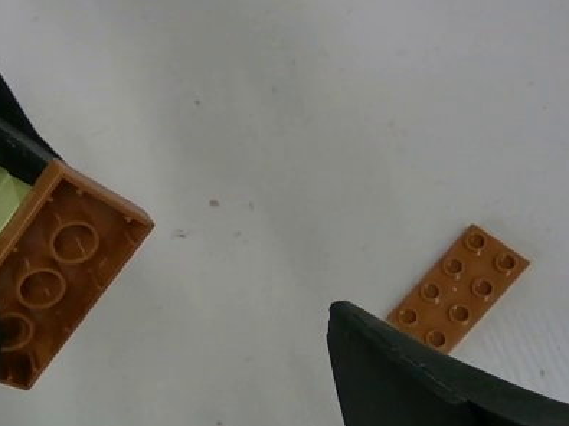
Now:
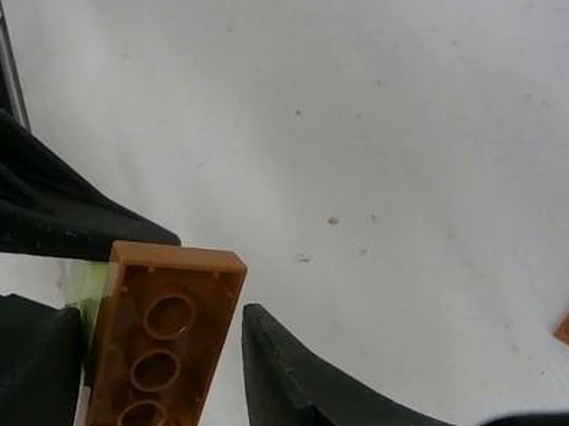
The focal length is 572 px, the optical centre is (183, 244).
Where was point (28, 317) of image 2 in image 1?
moved
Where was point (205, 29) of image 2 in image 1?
[121, 10]
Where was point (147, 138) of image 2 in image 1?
[44, 100]
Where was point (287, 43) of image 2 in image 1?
[197, 39]
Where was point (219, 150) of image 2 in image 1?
[116, 123]
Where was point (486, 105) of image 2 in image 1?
[359, 124]
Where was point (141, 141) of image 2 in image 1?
[37, 102]
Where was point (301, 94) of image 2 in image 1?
[203, 86]
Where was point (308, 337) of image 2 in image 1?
[175, 306]
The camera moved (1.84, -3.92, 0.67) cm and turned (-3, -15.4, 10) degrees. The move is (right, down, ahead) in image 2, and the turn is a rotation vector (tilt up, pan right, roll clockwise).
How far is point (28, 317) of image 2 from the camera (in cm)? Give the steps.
In image 1: it moved, so can't triangulate
Estimated depth ≈ 18.6 cm
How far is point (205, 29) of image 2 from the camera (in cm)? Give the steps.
In image 1: (121, 10)
Lens distortion: small
Corrected for the turn = (121, 10) rotated by (3, 15.4, -10) degrees = (232, -24)
Parallax in y = -24 - 29 = -53 px
Pixels from centre = -24 - 244 = -268 px
Depth = (focal length · move down - pixels from centre · move ahead) / parallax = (572 · (-3.92) - (-268) · 0.67) / (-53) = (-2242.24 - (-179.56)) / (-53) = -2062.68 / (-53) = 38.9 cm
